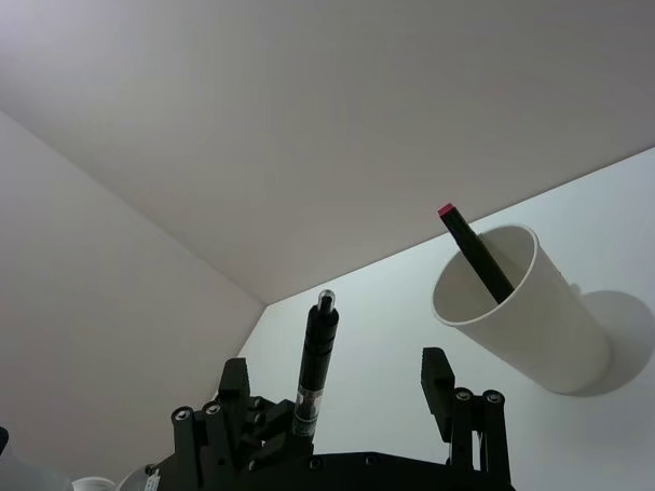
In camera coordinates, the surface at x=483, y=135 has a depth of 479mm.
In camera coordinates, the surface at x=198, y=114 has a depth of 630mm.
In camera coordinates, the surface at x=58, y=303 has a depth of 778mm.
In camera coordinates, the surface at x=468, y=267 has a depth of 341mm.
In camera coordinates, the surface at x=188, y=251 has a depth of 950mm.
